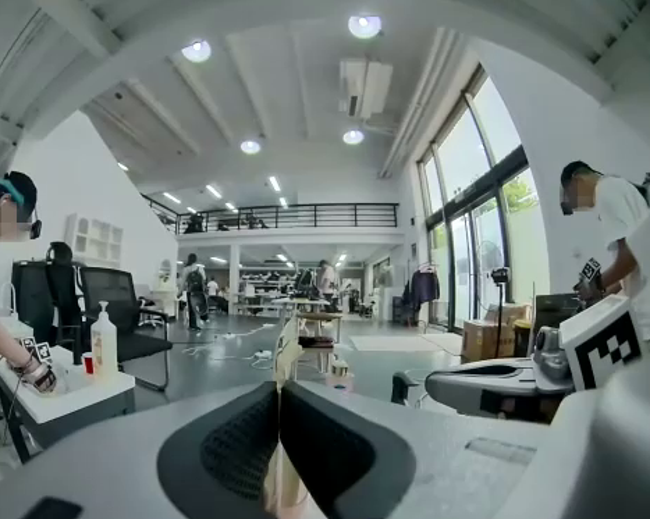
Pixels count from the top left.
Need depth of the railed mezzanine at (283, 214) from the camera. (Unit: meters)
The depth is 6.42 m.
